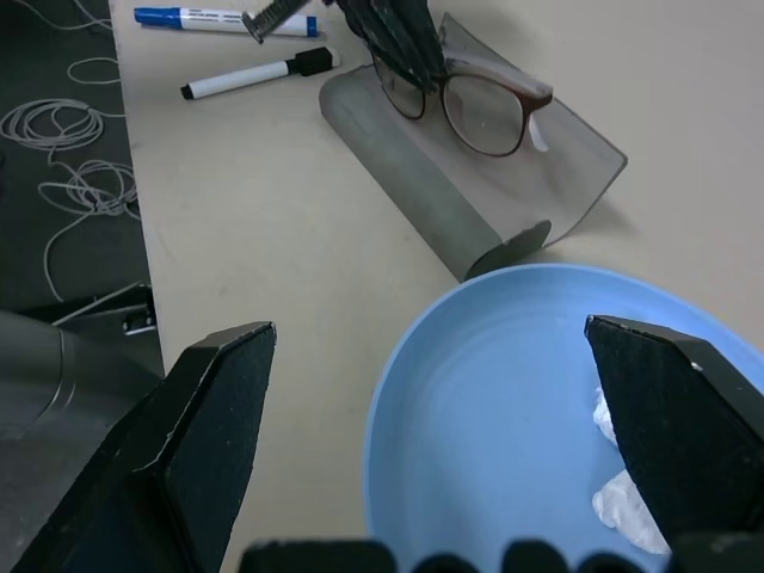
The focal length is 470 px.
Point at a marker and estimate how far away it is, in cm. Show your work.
Pixel: (316, 60)
Edge pixels: (182, 94), (338, 56)
Span in the image = sqrt((338 - 182)^2 + (94 - 56)^2) = 161 px
Actual span: about 10.6 cm
Distance from the camera = focal length * actual span / span in the image = 470 * 10.6 / 161 = 30.9 cm
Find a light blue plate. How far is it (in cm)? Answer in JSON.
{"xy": [486, 454], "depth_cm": 18.3}
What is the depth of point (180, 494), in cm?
5.9
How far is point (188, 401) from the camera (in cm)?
6.5
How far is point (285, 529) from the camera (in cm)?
16.6
